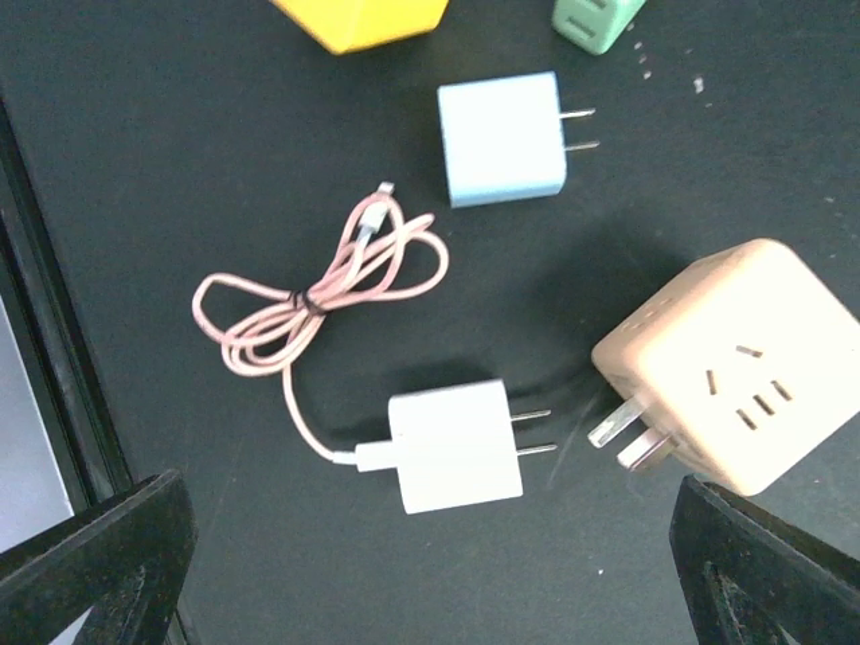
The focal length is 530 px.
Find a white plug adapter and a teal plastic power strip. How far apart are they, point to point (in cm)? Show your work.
White plug adapter: at (735, 363), depth ≈ 14.8 cm
Teal plastic power strip: at (593, 23), depth ≈ 19.3 cm
Gap across the image ≈ 12.5 cm
Depth gap = 19.3 - 14.8 = 4.5 cm
Straight-line distance = √(gap across the image² + depth gap²) = √(12.5² + 4.5²) = 13.3 cm
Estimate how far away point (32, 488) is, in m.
0.23
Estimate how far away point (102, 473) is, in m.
0.22
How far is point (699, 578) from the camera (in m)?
0.09
